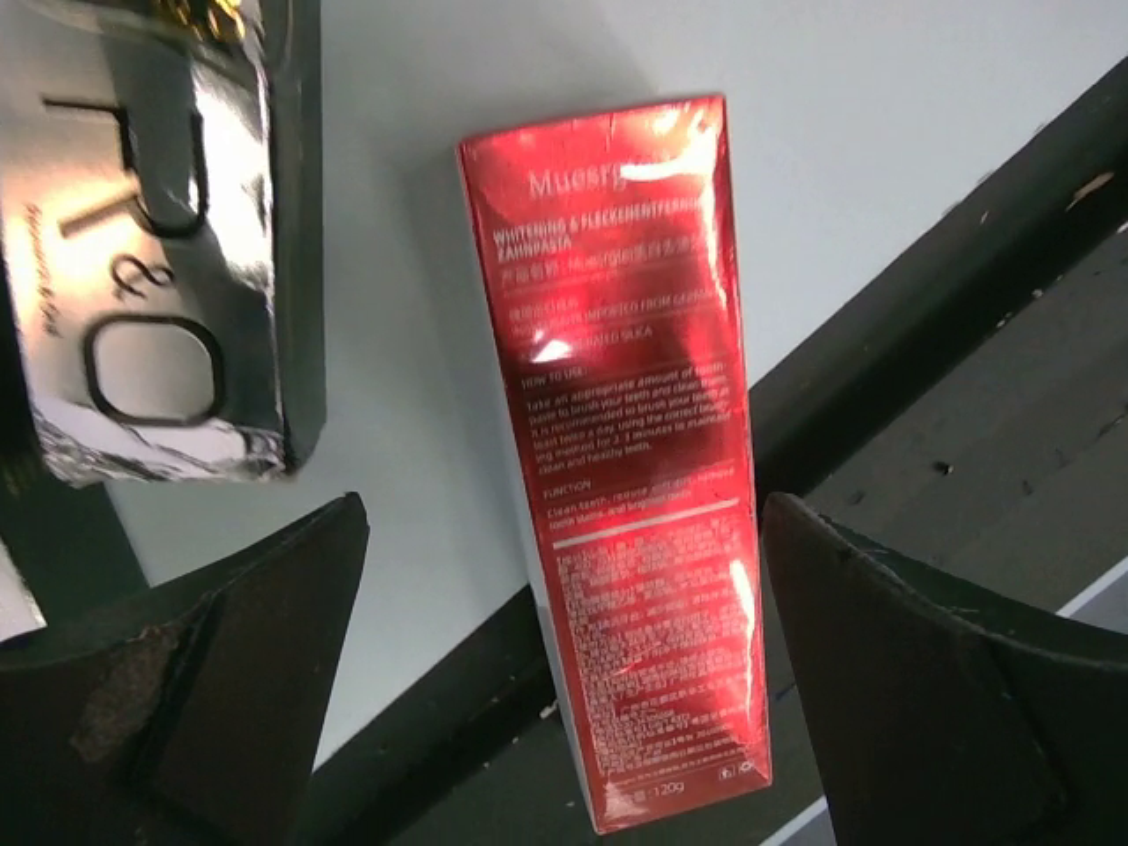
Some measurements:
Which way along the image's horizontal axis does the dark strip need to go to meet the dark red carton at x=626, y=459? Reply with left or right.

left

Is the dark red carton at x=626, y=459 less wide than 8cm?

yes

